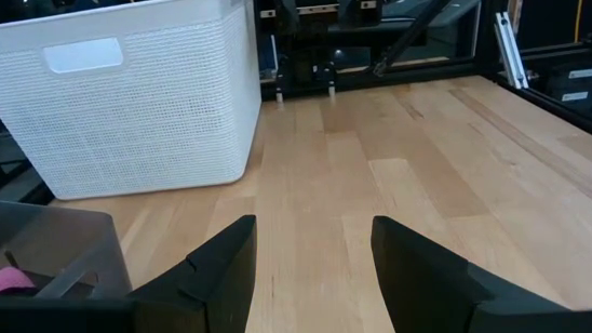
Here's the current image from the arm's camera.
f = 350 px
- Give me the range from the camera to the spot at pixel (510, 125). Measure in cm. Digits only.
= 52.3
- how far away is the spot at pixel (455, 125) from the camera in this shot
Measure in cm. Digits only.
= 54.0
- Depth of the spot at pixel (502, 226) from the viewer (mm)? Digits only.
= 326
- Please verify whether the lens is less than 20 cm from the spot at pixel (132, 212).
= No.
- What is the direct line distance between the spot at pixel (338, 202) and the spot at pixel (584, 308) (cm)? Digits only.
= 21.2
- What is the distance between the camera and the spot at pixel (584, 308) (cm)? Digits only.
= 24.4
